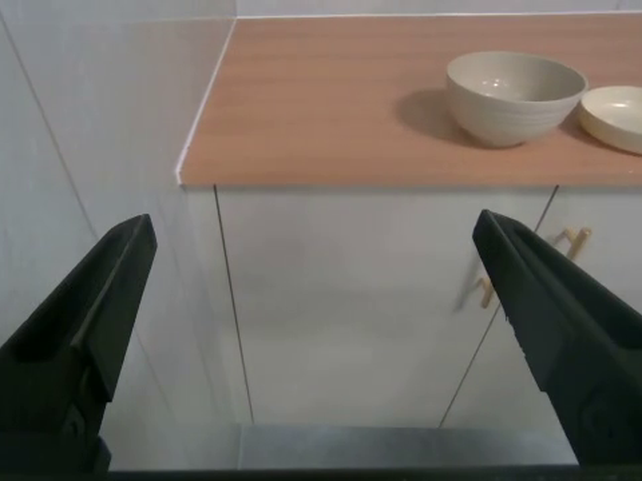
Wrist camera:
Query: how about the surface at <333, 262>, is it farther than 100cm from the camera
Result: no
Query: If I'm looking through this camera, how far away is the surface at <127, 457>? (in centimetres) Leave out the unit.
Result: 36.0
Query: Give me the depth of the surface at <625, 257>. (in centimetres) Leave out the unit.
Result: 54.2
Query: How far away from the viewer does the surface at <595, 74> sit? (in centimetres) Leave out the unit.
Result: 68.1
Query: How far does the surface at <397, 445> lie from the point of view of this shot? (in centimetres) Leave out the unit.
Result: 95.2
